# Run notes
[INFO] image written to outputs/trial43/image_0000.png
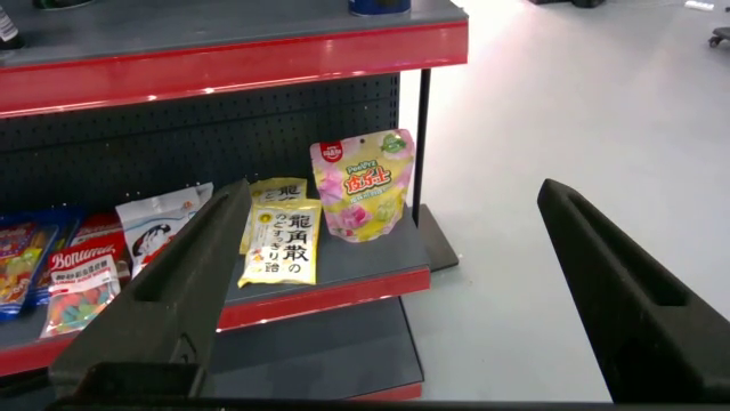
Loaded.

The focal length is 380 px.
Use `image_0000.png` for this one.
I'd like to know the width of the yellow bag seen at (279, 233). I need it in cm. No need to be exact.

roughly 12 centimetres

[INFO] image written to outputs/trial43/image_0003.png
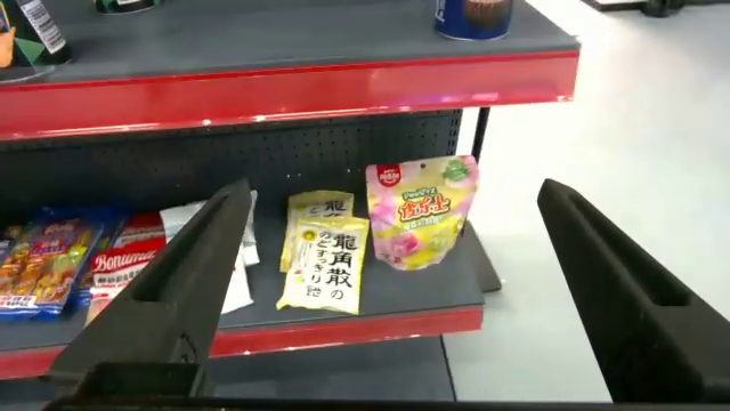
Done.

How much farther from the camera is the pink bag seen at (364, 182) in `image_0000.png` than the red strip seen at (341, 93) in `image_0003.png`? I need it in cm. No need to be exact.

33 centimetres

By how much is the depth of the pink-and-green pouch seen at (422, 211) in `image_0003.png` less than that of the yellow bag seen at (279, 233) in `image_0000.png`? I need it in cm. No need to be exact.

11 centimetres

